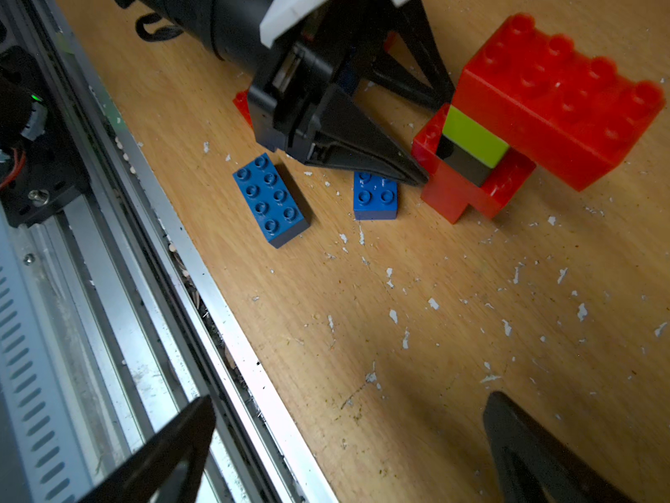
between the point at [63, 245] and the point at [284, 116] which is further from camera
Answer:
I think the point at [63, 245].
Which has the lower depth value, the point at [605, 425] or the point at [48, 416]?
Answer:
the point at [605, 425]
From where this photo was taken, how far away is the point at [599, 40]?
Answer:
225 mm.
What's the depth of the point at [17, 433] in this frame?
Answer:
215 mm from the camera.
Find the depth of the point at [235, 145].
Answer:
I'd say 254 mm.
How far is the point at [48, 416] located from the point at [63, 245]?
Answer:
Roughly 127 mm in a straight line.
